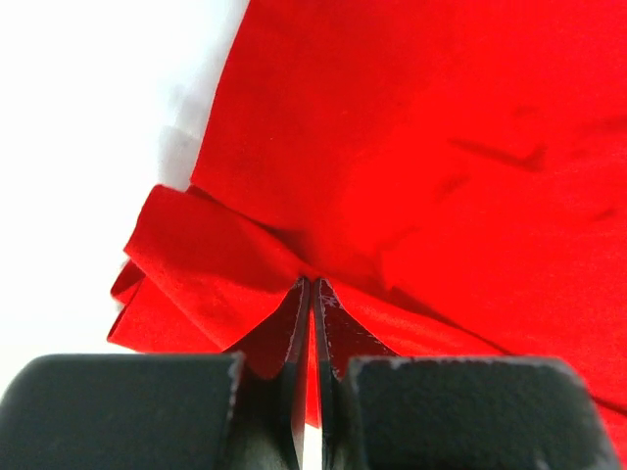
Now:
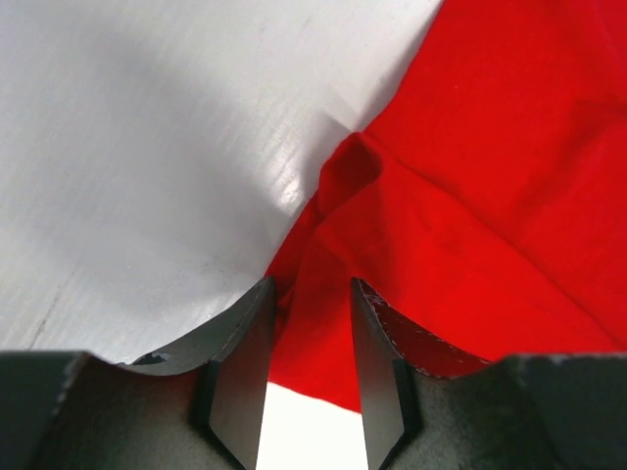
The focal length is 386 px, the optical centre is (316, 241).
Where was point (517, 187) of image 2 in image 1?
[384, 240]
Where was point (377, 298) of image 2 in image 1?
on the gripper
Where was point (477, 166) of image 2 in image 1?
[325, 221]
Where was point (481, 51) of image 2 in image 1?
[304, 110]
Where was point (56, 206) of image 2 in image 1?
out of view
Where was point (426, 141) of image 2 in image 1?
[256, 199]
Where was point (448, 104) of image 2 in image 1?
[274, 164]
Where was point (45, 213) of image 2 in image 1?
out of view
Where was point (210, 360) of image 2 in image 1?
on the gripper
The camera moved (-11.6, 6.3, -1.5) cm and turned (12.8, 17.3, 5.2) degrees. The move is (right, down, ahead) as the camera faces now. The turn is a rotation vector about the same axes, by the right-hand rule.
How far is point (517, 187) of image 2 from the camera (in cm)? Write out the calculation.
In image 1: (384, 240)
Lens distortion: small
Corrected for the turn = (384, 240) rotated by (-12.8, -17.3, -5.2) degrees = (270, 327)
Shift in x = 270 - 517 = -247 px
Pixels from centre = 270 - 316 = -46 px
Depth = (focal length * move right - pixels from centre * move ahead) / shift = (386 * (-11.6) - (-46) * (-1.5)) / (-247) = (-4477.6 - 69) / (-247) = -4546.6 / (-247) = 18.4 cm
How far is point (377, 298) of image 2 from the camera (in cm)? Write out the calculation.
In image 1: it moves with the camera, so can't triangulate
Estimated depth ≈ 11.9 cm
